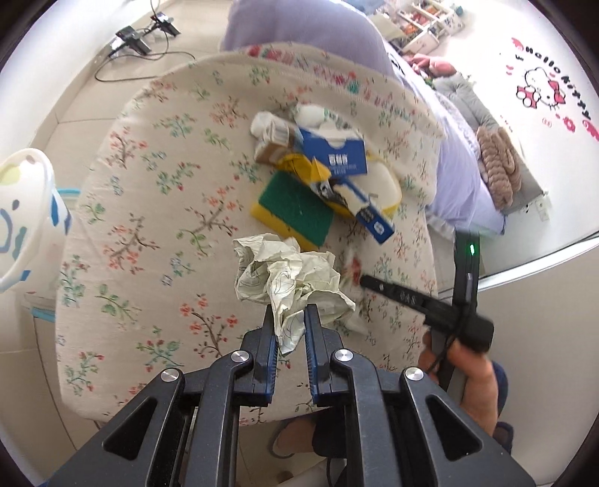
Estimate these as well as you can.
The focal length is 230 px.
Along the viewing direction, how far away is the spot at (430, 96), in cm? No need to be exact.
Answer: 51 cm
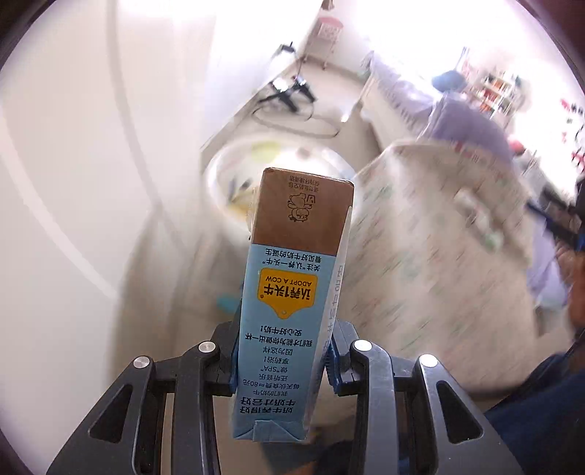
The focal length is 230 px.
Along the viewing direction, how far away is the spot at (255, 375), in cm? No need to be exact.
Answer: 7 cm
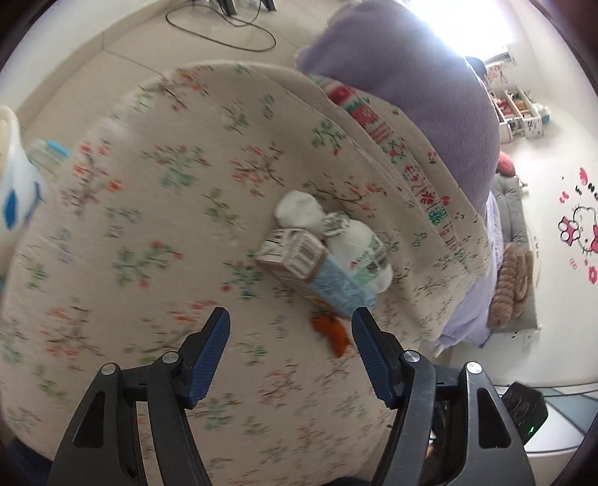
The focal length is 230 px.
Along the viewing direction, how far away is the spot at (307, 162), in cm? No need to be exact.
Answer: 20 cm
